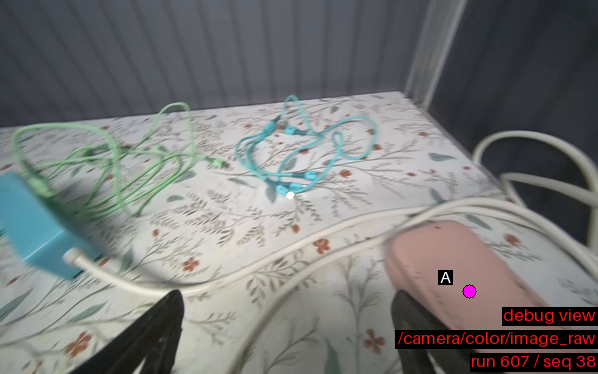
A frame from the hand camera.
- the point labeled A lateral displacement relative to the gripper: right by 121 mm
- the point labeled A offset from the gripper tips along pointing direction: 35 mm
